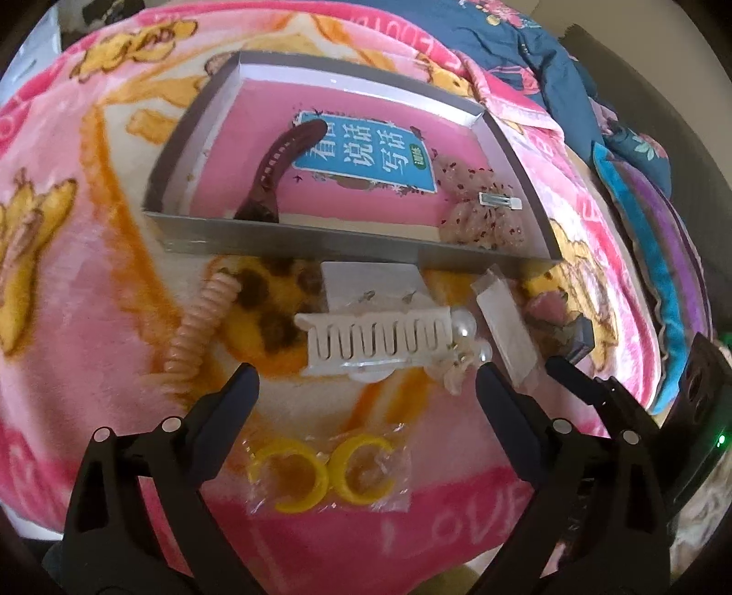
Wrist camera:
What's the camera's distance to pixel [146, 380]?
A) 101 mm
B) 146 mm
A) 101 mm
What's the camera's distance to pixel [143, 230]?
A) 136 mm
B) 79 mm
A) 136 mm
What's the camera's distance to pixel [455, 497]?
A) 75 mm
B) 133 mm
B) 133 mm
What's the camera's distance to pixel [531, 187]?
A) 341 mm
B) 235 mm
B) 235 mm
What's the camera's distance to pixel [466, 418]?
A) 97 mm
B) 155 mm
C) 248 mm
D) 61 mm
B) 155 mm
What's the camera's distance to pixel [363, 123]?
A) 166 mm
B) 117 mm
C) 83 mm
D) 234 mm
D) 234 mm
